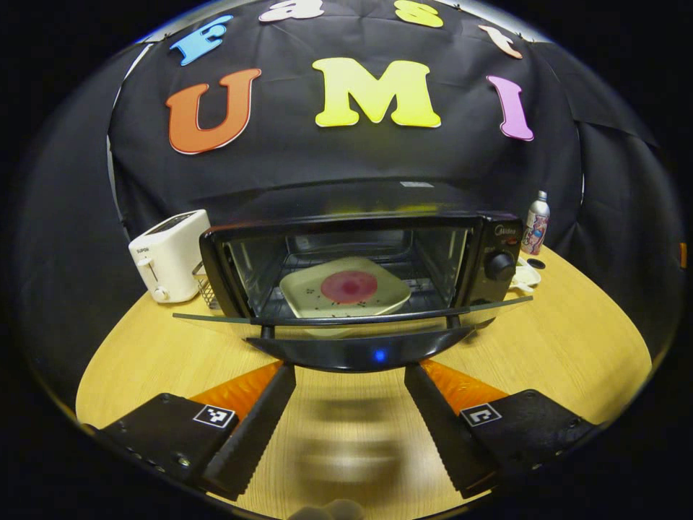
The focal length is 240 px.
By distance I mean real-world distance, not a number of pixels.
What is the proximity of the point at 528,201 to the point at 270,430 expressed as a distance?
2.810 feet

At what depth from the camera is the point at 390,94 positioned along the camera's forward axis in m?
0.427

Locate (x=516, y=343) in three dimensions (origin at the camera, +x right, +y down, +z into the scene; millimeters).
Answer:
(232, 128, 232)

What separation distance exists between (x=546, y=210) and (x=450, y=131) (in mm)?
332

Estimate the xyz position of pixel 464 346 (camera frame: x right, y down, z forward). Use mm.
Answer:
(151, 125, 249)

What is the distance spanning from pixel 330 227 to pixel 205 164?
0.527 metres

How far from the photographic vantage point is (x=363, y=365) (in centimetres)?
10.9

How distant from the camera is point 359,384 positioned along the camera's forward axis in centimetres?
22.0

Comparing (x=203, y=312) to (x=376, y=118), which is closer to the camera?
(x=203, y=312)

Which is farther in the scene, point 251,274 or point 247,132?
point 247,132

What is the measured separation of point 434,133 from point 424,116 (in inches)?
2.33

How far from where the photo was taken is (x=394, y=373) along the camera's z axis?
0.229 meters

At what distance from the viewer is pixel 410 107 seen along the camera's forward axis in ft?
1.454

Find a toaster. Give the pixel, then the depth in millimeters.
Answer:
[170,254], 321 millimeters

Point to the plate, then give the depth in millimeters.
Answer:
(346, 289), 302 millimeters

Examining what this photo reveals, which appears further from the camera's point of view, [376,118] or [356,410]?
[376,118]

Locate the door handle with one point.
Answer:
[365, 352]

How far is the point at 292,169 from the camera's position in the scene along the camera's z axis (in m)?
0.504

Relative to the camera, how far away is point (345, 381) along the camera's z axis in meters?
0.225

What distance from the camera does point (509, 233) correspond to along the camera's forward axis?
6.93 inches

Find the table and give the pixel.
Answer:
(564, 347)
